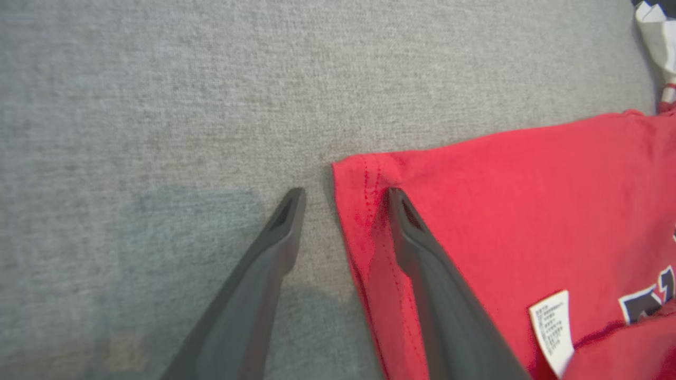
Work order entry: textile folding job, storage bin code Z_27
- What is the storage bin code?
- Z_27
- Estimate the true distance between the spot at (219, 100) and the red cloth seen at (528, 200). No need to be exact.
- 6 inches
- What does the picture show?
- It shows a gripper's two fingers at the corner of a red fabric item lying on a grey textile surface.
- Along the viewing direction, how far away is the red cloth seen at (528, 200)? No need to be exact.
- 5 inches
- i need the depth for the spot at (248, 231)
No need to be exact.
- 3 inches
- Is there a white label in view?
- Yes, there is a white label with printing on it at the lower right.
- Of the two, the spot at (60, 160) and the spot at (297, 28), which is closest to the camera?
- The spot at (60, 160)
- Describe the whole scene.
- A red piece of fabric with stitched edges lies on a grey woven surface, with a white printed label and a black-and-white graphic toward the lower right. Two dark gripper fingers reach in from the bottom, one of them over the fabric near its corner. Something white and red is partly visible at the top right.
